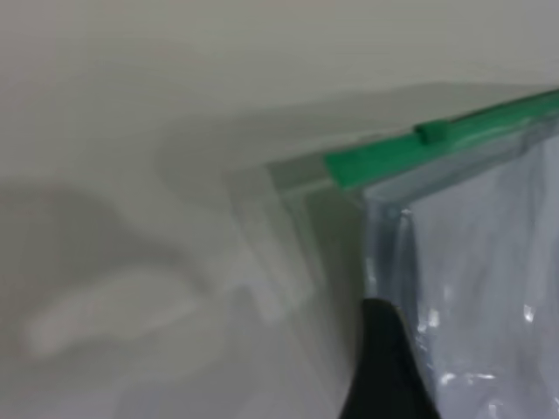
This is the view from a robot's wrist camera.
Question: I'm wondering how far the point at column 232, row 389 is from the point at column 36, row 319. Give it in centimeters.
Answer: 5.9 cm.

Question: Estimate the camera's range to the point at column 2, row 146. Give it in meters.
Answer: 0.133 m.

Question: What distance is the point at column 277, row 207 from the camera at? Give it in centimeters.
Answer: 17.8 cm.

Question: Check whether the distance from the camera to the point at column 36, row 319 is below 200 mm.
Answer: Yep.

